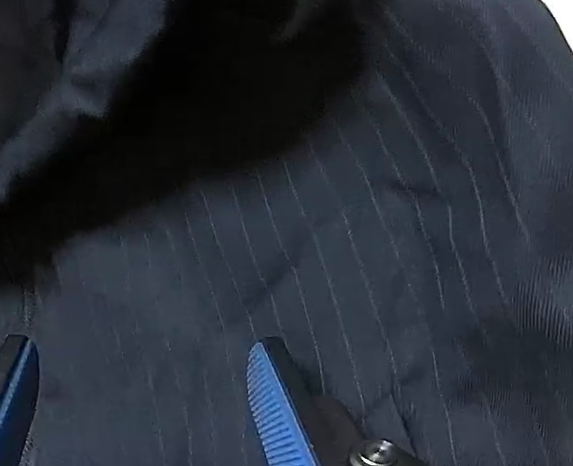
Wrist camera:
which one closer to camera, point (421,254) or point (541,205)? Point (541,205).
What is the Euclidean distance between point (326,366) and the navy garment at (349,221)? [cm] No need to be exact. 4 cm.
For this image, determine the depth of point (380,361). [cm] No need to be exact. 12 cm.
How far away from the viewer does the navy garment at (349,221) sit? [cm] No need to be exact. 14 cm.
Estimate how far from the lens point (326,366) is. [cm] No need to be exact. 13 cm.
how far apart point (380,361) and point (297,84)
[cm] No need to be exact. 8 cm.
